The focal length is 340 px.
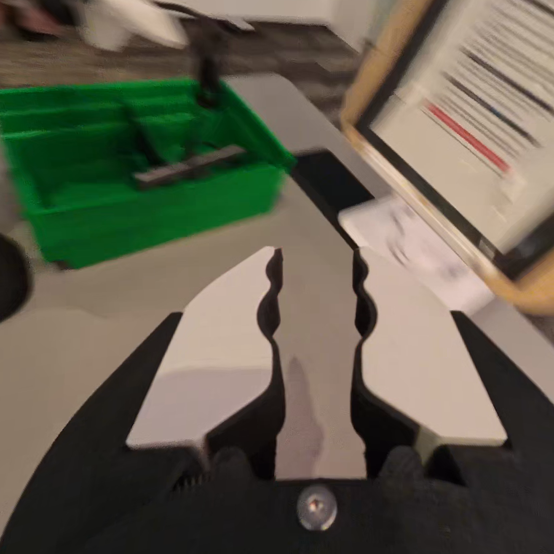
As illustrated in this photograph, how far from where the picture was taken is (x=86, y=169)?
1.704 ft

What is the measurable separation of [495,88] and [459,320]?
341mm

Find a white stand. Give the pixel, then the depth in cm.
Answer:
(530, 85), 28.2 cm

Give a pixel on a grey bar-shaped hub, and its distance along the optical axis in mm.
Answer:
(188, 166), 434 mm

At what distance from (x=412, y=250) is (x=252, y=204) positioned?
25.4cm

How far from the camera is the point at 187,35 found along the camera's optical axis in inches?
99.16

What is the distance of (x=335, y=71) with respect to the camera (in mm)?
2619

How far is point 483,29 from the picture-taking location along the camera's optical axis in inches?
12.06

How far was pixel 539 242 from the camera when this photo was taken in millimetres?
293

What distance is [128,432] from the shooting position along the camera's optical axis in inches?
2.73

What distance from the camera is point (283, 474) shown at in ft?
1.06

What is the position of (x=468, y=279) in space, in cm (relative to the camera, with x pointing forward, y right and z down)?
(49.7, 30.5, 0.2)

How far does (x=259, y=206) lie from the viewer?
0.49m

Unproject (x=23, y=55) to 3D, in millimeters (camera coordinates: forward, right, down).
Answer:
(2008, -1329, -1198)

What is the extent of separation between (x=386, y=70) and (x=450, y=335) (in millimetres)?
421
